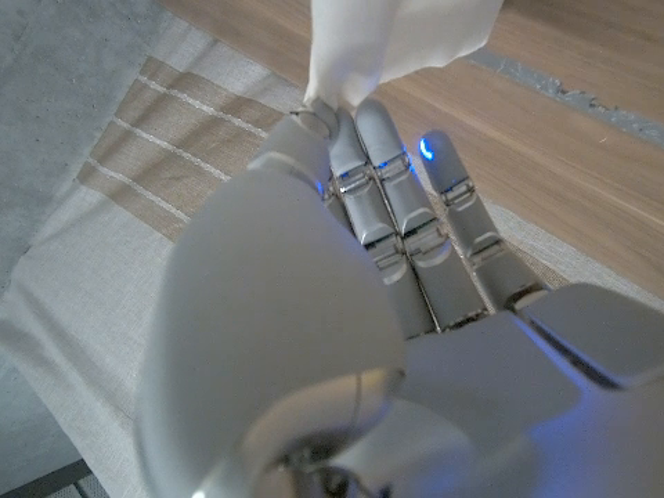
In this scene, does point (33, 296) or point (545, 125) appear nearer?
point (545, 125)

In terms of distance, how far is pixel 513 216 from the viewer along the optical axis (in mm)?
451

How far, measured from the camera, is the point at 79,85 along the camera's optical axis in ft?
2.459

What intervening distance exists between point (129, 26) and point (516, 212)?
2.962ft

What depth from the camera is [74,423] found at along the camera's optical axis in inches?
26.81

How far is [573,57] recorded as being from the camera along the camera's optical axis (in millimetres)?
195

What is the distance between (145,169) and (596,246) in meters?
0.849

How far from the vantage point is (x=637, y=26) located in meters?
0.157

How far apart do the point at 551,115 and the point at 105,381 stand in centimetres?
84.6

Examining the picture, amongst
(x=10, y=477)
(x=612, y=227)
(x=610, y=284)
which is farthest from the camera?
(x=10, y=477)

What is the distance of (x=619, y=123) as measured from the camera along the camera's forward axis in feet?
0.693

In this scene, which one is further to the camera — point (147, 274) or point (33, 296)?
point (33, 296)

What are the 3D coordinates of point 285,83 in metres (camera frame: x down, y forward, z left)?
(-0.304, 0.637, 0.089)

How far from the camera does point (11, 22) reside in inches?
24.91

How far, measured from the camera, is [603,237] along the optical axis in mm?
344

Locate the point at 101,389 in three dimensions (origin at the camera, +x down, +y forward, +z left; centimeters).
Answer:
(26.5, 66.9, 46.7)

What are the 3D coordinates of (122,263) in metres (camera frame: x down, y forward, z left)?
(0.030, 0.704, 0.445)

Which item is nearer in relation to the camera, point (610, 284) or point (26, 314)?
point (610, 284)

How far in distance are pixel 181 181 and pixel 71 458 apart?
4.454ft

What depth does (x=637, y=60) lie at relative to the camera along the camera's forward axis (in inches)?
6.68

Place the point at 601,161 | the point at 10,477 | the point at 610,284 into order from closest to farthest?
the point at 601,161
the point at 610,284
the point at 10,477

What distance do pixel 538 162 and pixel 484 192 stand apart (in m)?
0.146

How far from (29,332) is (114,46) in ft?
2.076
